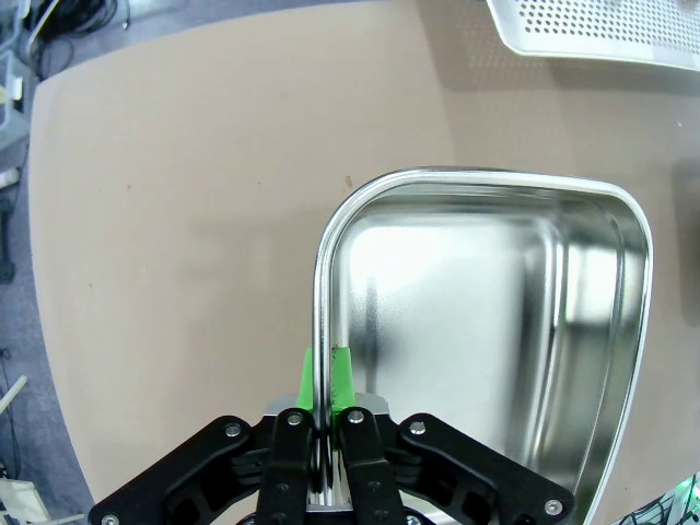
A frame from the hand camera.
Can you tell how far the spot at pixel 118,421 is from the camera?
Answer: I'd say 0.312m.
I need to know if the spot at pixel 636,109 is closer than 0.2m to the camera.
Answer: no
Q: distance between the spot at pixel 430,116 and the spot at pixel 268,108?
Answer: Roughly 0.133m.
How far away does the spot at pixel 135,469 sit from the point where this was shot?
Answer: Estimated at 0.315m.
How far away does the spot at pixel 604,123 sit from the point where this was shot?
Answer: Maybe 0.312m.
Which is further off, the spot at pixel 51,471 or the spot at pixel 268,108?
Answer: The spot at pixel 51,471, by depth.
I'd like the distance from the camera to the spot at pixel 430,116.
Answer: Looks like 0.307m.
